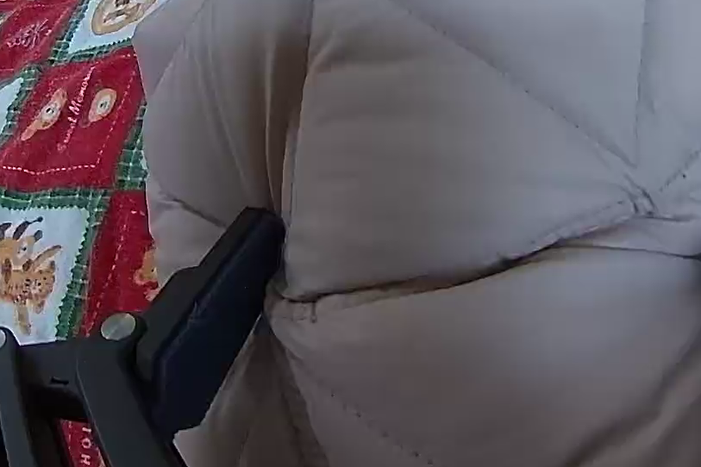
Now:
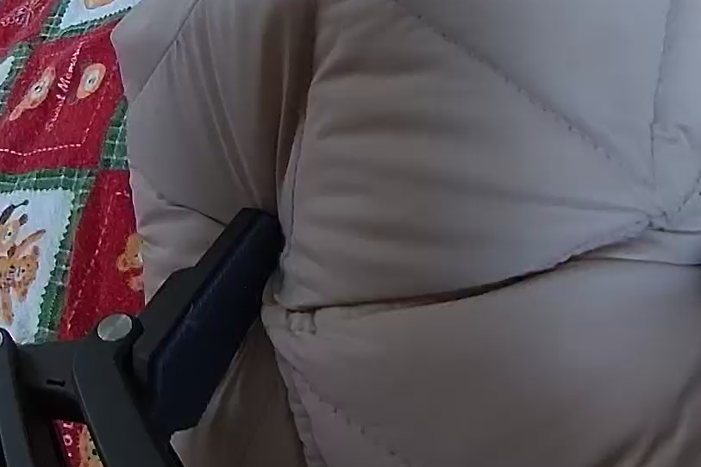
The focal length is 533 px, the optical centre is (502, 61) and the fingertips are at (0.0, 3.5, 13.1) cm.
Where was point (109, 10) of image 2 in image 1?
[117, 37]
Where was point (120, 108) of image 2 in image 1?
[133, 132]
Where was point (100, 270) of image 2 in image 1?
[117, 284]
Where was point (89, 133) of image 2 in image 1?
[103, 154]
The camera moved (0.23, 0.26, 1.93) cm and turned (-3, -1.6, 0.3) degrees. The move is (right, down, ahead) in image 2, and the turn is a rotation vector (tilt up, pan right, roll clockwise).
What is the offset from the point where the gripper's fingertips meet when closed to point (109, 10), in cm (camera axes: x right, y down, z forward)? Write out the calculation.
Match in image 1: (117, 37)
Lens distortion: too large to triangulate
Estimated depth ≈ 23.9 cm
Right of the camera ≈ -22.2 cm
Down from the camera ≈ -2.9 cm
From the fingertips = (right, down, depth) − fingertips = (-22.2, -2.9, 23.9) − (0.0, 3.5, 13.1) = (-22.2, -6.4, 10.8) cm
Between the fingers? no
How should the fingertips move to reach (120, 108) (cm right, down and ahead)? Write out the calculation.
Match in image 1: (133, 132)
Lens distortion: too large to triangulate
Estimated depth ≈ 18.9 cm
Right of the camera ≈ -16.8 cm
Down from the camera ≈ 2.1 cm
From the fingertips = (right, down, depth) − fingertips = (-16.8, 2.1, 18.9) − (0.0, 3.5, 13.1) = (-16.8, -1.4, 5.8) cm
Between the fingers? no
